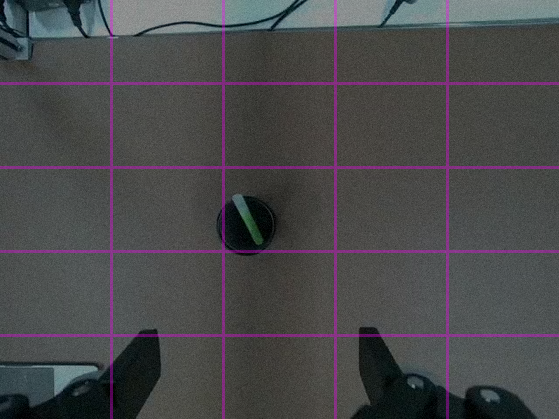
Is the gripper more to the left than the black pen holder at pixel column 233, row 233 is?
No
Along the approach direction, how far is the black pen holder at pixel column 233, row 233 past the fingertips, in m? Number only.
0.363
